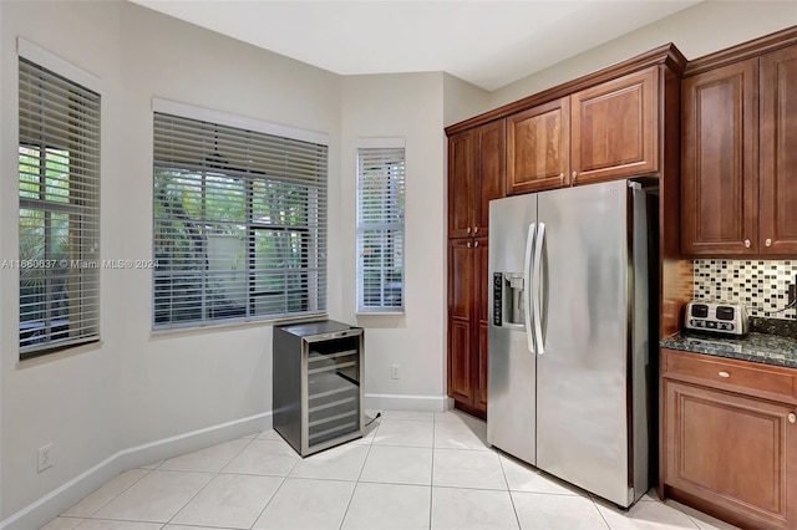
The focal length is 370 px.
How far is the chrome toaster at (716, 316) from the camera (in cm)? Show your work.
Edges: (684, 313), (748, 321)
Actual size ≈ 36.2 cm
Size in the image = √((748 - 684)² + (321 - 313)²) = 64 px
Depth = focal length × actual size / size in the image = 370 × 36.2 / 64 = 209.3 cm
